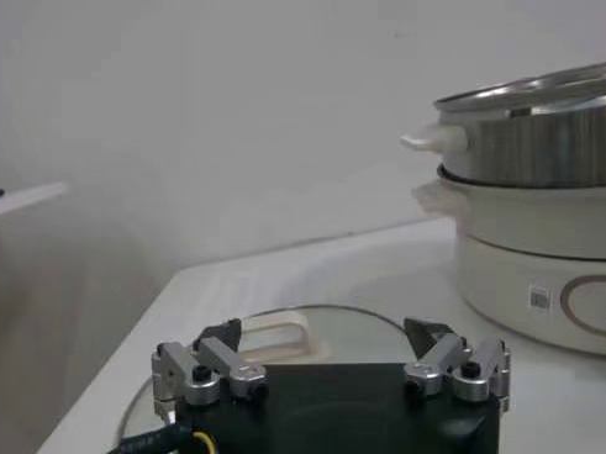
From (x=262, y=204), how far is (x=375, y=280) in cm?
29.1

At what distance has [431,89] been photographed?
0.709m

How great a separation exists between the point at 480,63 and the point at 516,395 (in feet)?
1.892

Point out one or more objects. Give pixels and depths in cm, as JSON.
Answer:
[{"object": "steamer", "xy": [576, 125], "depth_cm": 28.2}]

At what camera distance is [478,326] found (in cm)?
40.8

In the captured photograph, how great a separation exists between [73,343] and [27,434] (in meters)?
0.290

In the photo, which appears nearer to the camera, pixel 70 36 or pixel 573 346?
pixel 573 346

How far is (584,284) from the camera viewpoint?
30.9 cm

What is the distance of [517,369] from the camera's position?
33.6cm

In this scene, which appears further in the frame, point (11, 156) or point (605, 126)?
point (11, 156)

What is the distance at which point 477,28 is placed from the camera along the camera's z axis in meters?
0.680

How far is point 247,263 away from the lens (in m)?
0.759

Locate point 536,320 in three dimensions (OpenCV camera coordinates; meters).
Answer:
(0.199, 0.079, 0.345)

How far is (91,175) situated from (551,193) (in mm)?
734

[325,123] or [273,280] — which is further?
[325,123]

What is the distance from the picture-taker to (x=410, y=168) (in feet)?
2.456

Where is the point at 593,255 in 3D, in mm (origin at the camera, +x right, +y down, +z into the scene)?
(215, 21, 301)

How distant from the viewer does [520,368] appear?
0.337m
